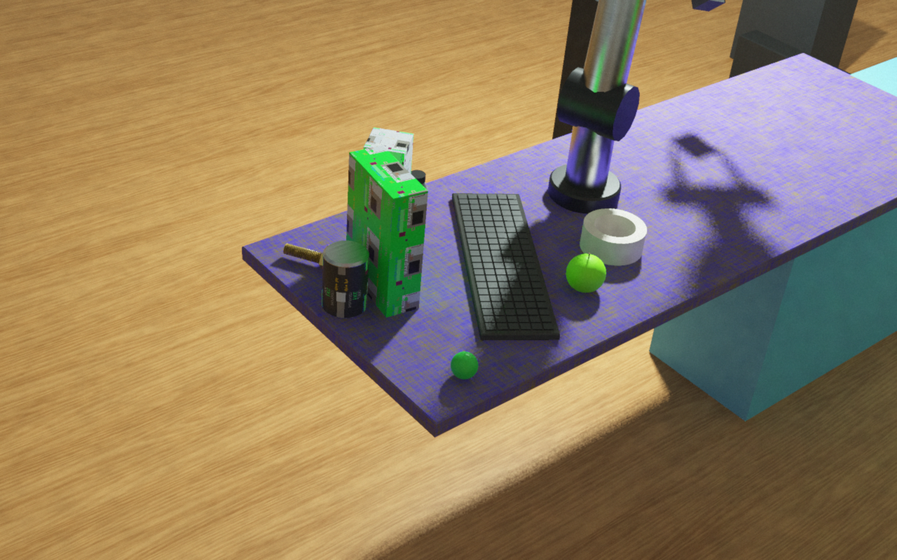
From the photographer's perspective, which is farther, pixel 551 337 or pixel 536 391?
pixel 536 391

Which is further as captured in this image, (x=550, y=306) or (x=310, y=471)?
(x=310, y=471)

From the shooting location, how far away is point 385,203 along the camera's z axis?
71.77 inches

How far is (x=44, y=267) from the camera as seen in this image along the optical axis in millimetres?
3188

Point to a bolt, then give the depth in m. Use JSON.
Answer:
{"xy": [303, 253], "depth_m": 2.023}

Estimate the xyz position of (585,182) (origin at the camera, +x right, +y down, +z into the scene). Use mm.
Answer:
(260, -186, 2228)

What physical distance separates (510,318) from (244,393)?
111.0 cm

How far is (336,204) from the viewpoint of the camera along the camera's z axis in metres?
3.558

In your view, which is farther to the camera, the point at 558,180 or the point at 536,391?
the point at 536,391

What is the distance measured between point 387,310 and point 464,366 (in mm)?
198

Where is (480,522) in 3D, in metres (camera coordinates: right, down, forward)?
(0.069, 0.529, 2.556)

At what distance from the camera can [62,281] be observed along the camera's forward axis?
314.3 cm

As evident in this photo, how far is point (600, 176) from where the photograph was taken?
2.227m

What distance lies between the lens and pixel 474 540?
2.514 m

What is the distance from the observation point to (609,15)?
81.24 inches

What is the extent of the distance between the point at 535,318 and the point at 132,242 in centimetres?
173.6

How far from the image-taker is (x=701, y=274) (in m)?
2.102

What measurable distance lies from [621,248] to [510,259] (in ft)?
0.654
